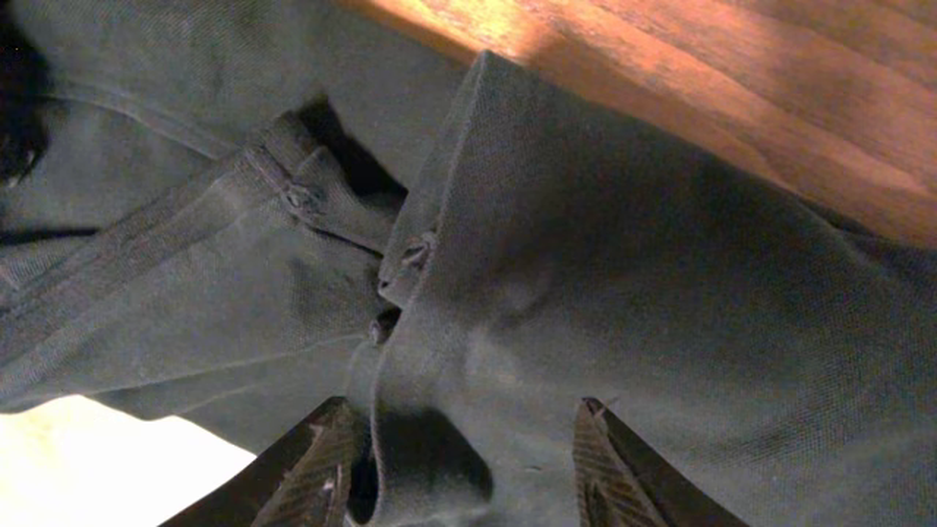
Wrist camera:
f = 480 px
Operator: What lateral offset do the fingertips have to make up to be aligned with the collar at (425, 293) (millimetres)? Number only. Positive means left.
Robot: 12
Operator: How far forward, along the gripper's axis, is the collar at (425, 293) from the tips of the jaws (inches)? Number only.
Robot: 2.2
